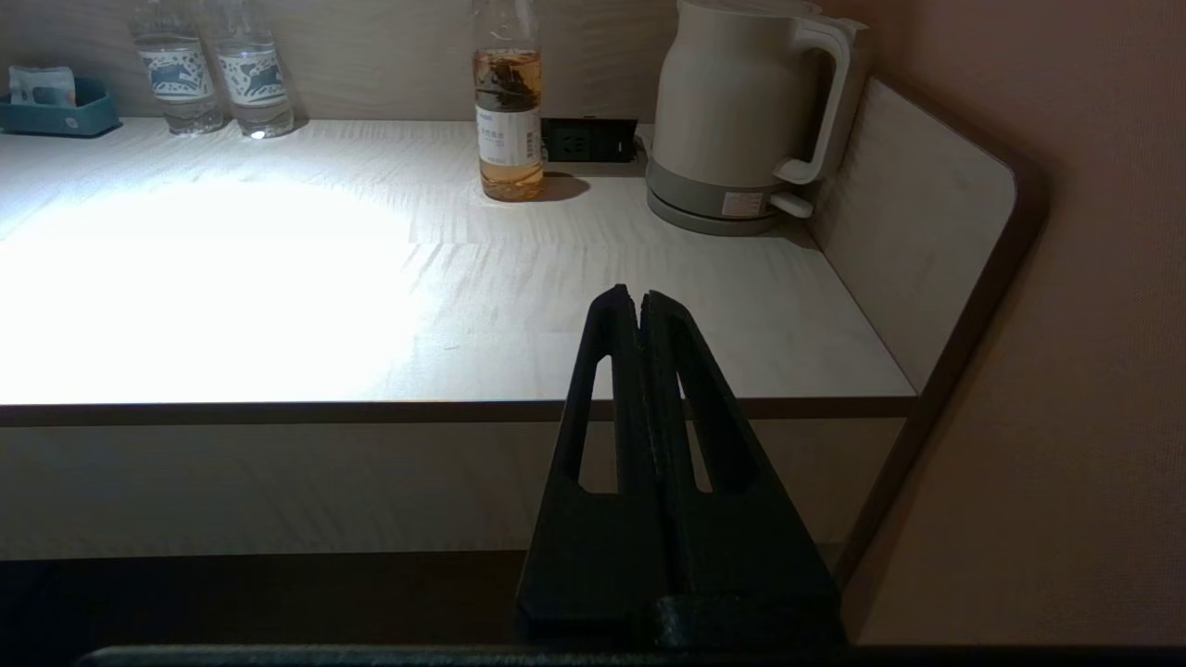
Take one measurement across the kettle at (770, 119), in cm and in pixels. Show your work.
Real span ≈ 16.7 cm
Opposite edges: (658, 99), (846, 134)
Apparent span = sqrt((846 - 658)^2 + (134 - 99)^2) = 191 px
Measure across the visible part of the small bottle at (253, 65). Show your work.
Real span ≈ 6.2 cm
Opposite edges: (222, 73), (278, 59)
Apparent span = sqrt((278 - 222)^2 + (73 - 59)^2) = 58 px
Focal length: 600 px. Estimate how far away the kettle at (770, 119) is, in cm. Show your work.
Depth = focal length * real span / apparent span = 600 * 16.7 / 191 = 52.5 cm
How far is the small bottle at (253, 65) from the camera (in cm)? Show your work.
Depth = focal length * real span / apparent span = 600 * 6.2 / 58 = 64.1 cm
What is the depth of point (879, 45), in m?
0.47
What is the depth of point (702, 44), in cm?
48.4
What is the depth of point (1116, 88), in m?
0.28
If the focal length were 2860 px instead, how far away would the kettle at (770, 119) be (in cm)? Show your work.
Depth = focal length * real span / apparent span = 2860 * 16.7 / 191 = 250.1 cm
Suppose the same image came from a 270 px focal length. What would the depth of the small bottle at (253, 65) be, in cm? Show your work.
Depth = focal length * real span / apparent span = 270 * 6.2 / 58 = 28.9 cm
